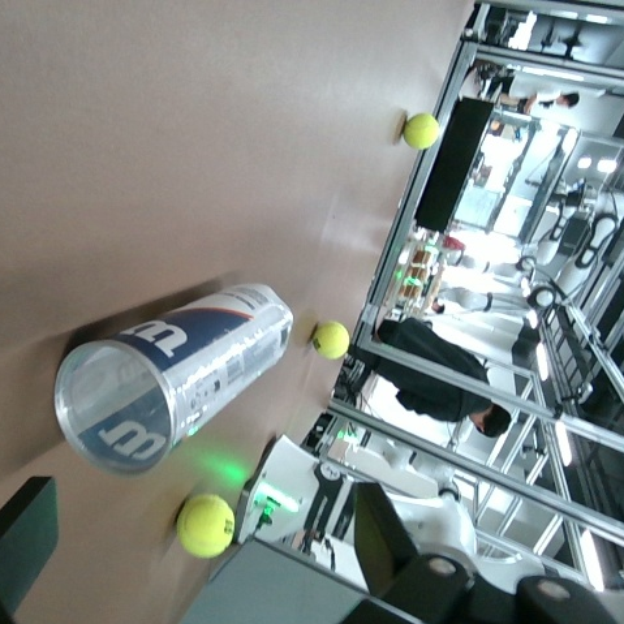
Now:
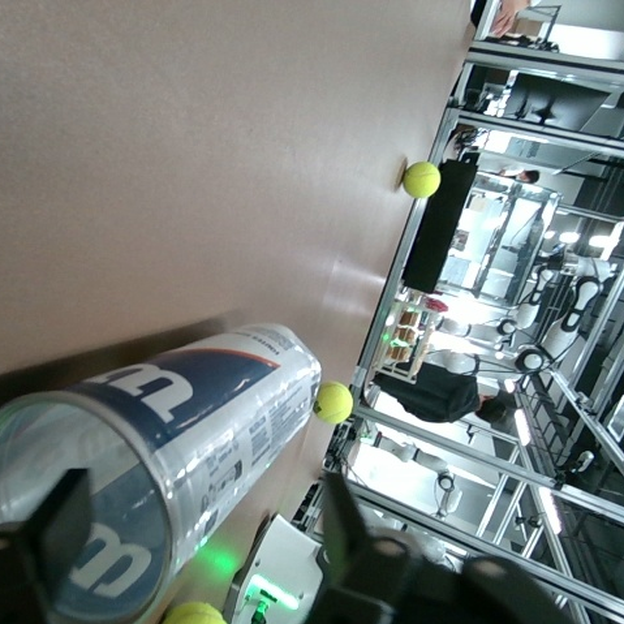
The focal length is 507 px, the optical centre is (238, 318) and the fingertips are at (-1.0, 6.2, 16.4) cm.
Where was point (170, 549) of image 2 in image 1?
[171, 432]
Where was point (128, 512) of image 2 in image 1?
[149, 414]
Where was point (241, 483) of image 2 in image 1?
[221, 395]
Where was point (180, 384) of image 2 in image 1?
[179, 333]
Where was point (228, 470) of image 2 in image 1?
[209, 385]
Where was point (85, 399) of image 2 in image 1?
[121, 343]
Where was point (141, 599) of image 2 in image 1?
[155, 458]
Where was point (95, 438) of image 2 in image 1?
[128, 367]
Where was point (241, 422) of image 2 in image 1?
[220, 357]
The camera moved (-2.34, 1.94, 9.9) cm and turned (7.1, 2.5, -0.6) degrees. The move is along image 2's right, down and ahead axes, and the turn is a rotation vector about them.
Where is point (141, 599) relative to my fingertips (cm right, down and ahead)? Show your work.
Same point in image 1: (155, 458)
Lens distortion: small
With the camera's turn undone = (155, 458) rotated by (-7.1, -2.5, 0.6) degrees = (126, 529)
Disparity in y = 529 − 599 = -70 px
Pixels from centre = 529 − 318 = 211 px
Depth = (focal length × move down − pixels from centre × move ahead) / disparity = (507 × 1.94 − 211 × 9.9) / (-70) = (983.58 − 2088.9) / (-70) = -1105.32 / (-70) = 15.8 cm
Right of the camera = (x − centre x) × depth / focal length = (141 − 238) × 15.8 / 507 = -3.0 cm
Down from the camera = (y − centre y) × depth / focal length = (599 − 318) × 15.8 / 507 = 8.8 cm
From the fingertips = (right, down, depth) − fingertips = (-3.0, 8.8, 15.8) − (-1.0, 6.2, 16.4) = (-2.0, 2.6, -0.6) cm
Would closing now pinch that exact spot? no
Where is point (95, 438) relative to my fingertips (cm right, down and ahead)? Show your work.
Same point in image 1: (128, 367)
Lens distortion: small
With the camera's turn undone = (128, 367) rotated by (-7.1, -2.5, 0.6) degrees = (101, 431)
Disparity in y = 431 − 438 = -7 px, too small to triangulate
Depth ≈ 18.3 cm
Right of the camera = (x − centre x) × depth / focal length = (95 − 238) × 18.3 / 507 = -5.2 cm
Down from the camera = (y − centre y) × depth / focal length = (438 − 318) × 18.3 / 507 = 4.3 cm
From the fingertips = (right, down, depth) − fingertips = (-5.2, 4.3, 18.3) − (-1.0, 6.2, 16.4) = (-4.2, -1.9, 1.9) cm
Would closing now pinch that exact spot? no
